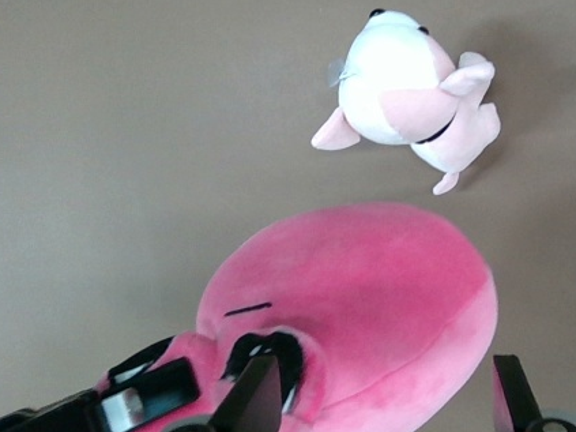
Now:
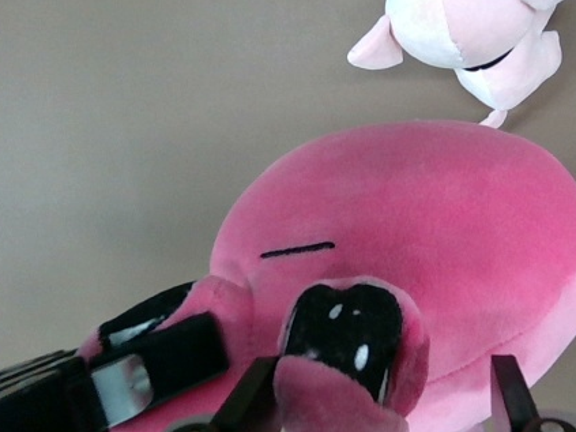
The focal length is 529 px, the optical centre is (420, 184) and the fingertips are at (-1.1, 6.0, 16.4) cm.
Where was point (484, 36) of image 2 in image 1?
[414, 120]
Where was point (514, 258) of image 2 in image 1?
[400, 308]
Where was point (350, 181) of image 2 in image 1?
[286, 257]
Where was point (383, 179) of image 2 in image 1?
[308, 254]
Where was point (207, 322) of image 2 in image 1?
[183, 364]
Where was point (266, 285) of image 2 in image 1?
[226, 336]
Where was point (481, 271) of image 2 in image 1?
[373, 319]
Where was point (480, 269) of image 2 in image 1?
[372, 317]
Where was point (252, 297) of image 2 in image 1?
[216, 345]
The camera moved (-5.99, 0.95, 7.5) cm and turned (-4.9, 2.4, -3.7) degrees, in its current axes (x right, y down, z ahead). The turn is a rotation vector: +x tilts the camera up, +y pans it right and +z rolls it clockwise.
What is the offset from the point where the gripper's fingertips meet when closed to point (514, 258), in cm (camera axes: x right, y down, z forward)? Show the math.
Match in image 1: (400, 308)
Lens distortion: small
Without the rotation = (400, 308) rotated by (4.9, -2.4, 3.7) degrees = (372, 259)
Disparity in x = 372 - 514 = -142 px
Pixels from centre = 372 - 420 = -48 px
Depth = (focal length × move right - pixels from centre × move ahead) / disparity = (529 × (-5.99) - (-48) × 7.5) / (-142) = (-3168.71 - (-360)) / (-142) = -2808.71 / (-142) = 19.8 cm
Right of the camera = (x - centre x) × depth / focal length = (514 - 420) × 19.8 / 529 = 3.5 cm
Down from the camera = (y - centre y) × depth / focal length = (258 - 184) × 19.8 / 529 = 2.8 cm
Offset = (right, down, depth) - fingertips = (3.5, 2.8, 19.8) - (-1.1, 6.0, 16.4) = (4.6, -3.2, 3.4) cm
Is that point where the fingertips would close? no
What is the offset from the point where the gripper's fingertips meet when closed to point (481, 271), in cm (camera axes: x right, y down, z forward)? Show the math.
Match in image 1: (373, 319)
Lens distortion: small
Without the rotation = (373, 319) rotated by (4.9, -2.4, 3.7) degrees = (345, 268)
Disparity in x = 345 - 481 = -136 px
Pixels from centre = 345 - 420 = -75 px
Depth = (focal length × move right - pixels from centre × move ahead) / disparity = (529 × (-5.99) - (-75) × 7.5) / (-136) = (-3168.71 - (-562.5)) / (-136) = -2606.21 / (-136) = 19.2 cm
Right of the camera = (x - centre x) × depth / focal length = (481 - 420) × 19.2 / 529 = 2.2 cm
Down from the camera = (y - centre y) × depth / focal length = (271 - 184) × 19.2 / 529 = 3.2 cm
Offset = (right, down, depth) - fingertips = (2.2, 3.2, 19.2) - (-1.1, 6.0, 16.4) = (3.3, -2.8, 2.8) cm
Is that point where the fingertips would close? no
